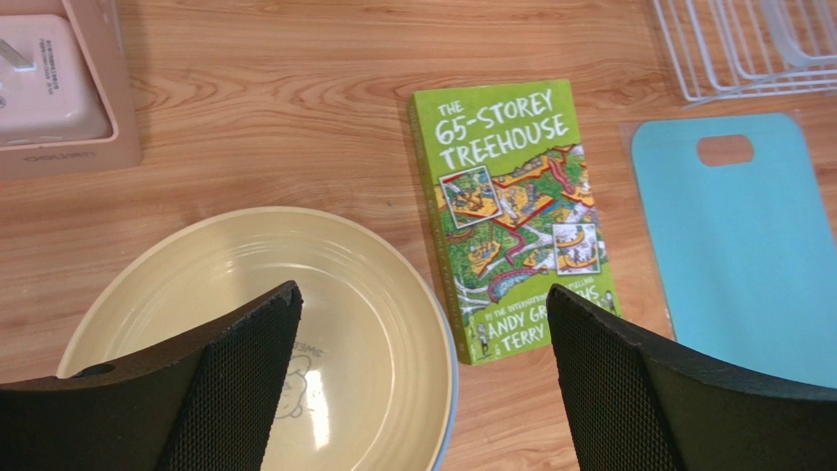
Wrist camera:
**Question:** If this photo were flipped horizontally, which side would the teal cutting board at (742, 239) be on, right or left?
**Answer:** Left

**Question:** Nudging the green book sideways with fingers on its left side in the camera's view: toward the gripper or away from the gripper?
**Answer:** Away from the gripper

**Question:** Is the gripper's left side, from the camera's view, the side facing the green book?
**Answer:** No

